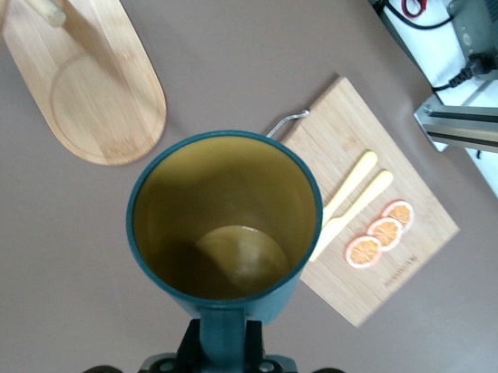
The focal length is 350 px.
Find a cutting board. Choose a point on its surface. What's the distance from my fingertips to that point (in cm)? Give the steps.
Where the fingertips would meet: at (224, 353), depth ≈ 16.4 cm
Cutting board: at (87, 72), depth ≈ 39.7 cm
Ahead = object depth - fingertip depth = 39.7 - 16.4 = 23.3 cm
Right of the fingertips ≈ -17.1 cm
Down from the fingertips ≈ -23.1 cm
Distance = √(ahead² + right² + down²) = √(23.3² + (-17.1)² + (-23.1)²) = 37.0 cm
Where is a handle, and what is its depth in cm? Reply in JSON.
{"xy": [367, 160], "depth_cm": 49.7}
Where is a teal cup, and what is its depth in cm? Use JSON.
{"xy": [224, 208], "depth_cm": 20.8}
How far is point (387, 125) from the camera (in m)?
0.507
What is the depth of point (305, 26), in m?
0.440
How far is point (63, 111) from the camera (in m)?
0.405
